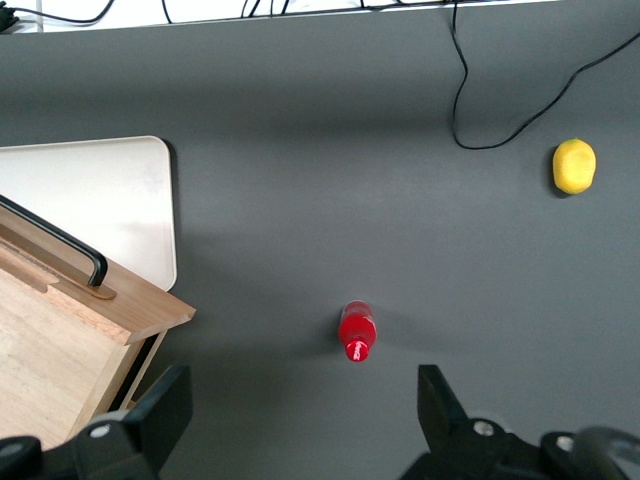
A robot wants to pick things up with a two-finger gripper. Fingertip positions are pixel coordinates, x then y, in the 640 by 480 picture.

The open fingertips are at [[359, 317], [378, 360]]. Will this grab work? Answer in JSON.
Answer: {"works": true}

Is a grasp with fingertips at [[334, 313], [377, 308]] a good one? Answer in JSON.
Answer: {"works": false, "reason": "misses"}

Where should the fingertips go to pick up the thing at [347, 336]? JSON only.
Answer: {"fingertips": [[337, 341], [380, 338]]}

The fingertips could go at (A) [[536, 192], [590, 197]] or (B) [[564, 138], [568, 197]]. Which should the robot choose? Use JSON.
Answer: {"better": "B", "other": "slips"}

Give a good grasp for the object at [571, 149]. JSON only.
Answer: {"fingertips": [[539, 163], [597, 170]]}

